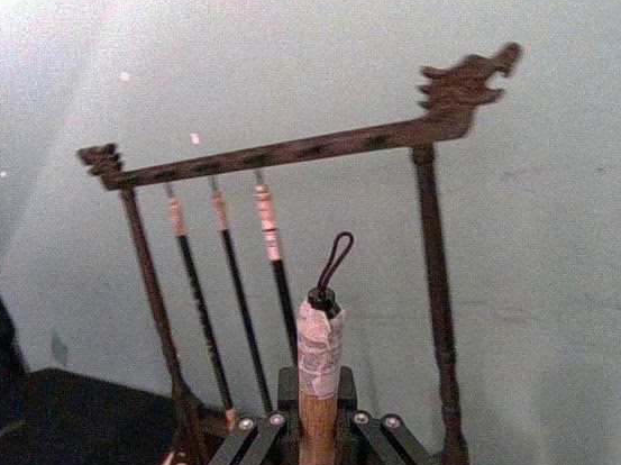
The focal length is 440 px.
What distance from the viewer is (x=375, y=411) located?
474 millimetres

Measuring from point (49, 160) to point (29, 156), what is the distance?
51mm

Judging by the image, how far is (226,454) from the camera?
12.0cm

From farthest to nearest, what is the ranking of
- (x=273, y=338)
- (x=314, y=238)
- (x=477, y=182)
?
(x=273, y=338), (x=314, y=238), (x=477, y=182)

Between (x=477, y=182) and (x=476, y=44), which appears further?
(x=477, y=182)

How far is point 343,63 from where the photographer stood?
0.37m

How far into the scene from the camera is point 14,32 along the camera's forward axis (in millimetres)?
563

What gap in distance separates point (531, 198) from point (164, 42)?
1.232ft

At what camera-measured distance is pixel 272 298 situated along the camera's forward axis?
0.49 metres

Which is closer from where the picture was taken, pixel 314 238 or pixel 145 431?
pixel 314 238

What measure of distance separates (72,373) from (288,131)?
670 millimetres

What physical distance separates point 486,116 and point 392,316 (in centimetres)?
19.8

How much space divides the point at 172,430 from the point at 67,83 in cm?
47.1

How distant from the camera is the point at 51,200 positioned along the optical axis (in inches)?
25.74

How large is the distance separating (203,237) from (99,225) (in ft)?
0.65

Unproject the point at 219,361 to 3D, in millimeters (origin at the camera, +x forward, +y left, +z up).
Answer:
(356, 74, -105)

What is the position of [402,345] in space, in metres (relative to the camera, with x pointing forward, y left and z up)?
(0.431, -0.089, -0.110)

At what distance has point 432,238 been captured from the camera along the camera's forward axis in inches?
9.77

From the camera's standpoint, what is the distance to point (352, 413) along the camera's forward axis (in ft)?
0.46

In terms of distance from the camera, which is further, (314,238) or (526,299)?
(314,238)

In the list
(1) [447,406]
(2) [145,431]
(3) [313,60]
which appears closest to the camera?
(1) [447,406]

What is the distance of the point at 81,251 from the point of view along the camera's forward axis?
0.66 m

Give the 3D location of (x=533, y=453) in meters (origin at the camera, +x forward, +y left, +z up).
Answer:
(0.399, -0.201, -0.199)
